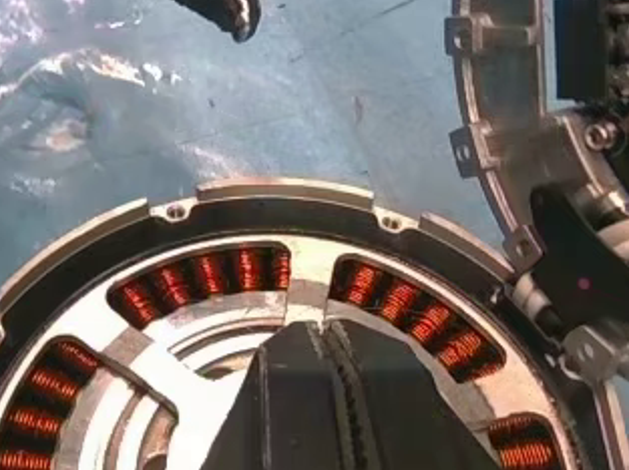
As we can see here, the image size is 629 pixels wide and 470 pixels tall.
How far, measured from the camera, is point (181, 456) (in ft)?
0.337

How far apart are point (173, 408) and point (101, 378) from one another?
1.2cm

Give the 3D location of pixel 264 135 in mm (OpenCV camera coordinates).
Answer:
(-11, -22, 177)

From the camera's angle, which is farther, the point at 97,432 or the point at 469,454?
the point at 97,432

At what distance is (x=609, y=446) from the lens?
10.9 centimetres

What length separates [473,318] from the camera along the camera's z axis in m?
0.122

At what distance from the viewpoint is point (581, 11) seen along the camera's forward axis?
10.6 cm

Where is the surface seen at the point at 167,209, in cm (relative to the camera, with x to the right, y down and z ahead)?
(-2.3, -0.4, 12.2)

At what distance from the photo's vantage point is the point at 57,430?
0.105 m

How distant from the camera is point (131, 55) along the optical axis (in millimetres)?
187

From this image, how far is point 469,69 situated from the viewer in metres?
0.121

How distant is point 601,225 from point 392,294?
3.2 centimetres

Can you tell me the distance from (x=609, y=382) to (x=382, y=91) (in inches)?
3.80

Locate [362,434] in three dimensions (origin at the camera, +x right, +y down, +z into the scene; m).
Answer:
(0.004, 0.019, 0.073)

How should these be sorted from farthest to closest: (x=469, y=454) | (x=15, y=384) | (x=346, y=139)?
(x=346, y=139) → (x=15, y=384) → (x=469, y=454)

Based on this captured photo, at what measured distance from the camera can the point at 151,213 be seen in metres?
0.121

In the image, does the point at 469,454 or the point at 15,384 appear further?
the point at 15,384

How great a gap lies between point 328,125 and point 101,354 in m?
0.089

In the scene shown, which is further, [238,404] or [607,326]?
[607,326]

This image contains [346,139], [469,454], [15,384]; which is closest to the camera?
[469,454]

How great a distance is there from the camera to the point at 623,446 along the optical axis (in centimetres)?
10.8

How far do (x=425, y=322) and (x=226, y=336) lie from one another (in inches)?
1.22
